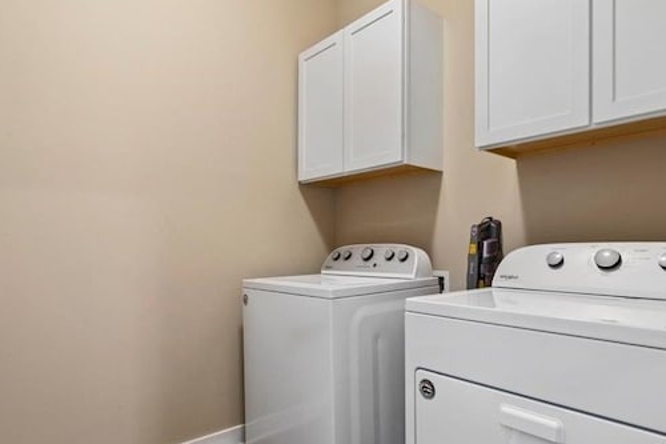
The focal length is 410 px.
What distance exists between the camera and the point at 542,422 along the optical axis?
0.92 metres

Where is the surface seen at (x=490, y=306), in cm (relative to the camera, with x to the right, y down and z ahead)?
(41, 22, 109)

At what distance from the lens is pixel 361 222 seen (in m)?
2.29

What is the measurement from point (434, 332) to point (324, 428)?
23.2 inches

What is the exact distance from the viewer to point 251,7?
6.89 ft

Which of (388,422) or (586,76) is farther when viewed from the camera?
(388,422)

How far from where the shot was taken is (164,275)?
1730 mm

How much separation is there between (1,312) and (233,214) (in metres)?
0.98

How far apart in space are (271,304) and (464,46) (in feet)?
4.58

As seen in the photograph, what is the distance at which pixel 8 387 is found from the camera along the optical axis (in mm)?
1352

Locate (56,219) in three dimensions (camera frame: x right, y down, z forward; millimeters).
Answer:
(-1038, -9, 1478)

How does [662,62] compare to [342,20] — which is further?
[342,20]

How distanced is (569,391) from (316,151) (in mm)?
1570

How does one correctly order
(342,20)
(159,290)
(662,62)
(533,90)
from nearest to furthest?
(662,62) < (533,90) < (159,290) < (342,20)

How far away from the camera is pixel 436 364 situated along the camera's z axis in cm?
113

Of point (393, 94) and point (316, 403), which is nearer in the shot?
point (316, 403)

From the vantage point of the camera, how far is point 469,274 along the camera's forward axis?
1.63 meters

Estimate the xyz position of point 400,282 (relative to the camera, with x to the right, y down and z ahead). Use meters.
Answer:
(0.26, 0.24, 1.64)

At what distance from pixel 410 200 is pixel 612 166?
0.82 m

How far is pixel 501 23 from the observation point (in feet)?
4.69

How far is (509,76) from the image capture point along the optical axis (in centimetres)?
141

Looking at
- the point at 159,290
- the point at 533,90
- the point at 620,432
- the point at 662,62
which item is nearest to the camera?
the point at 620,432

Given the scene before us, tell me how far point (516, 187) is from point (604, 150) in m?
0.31
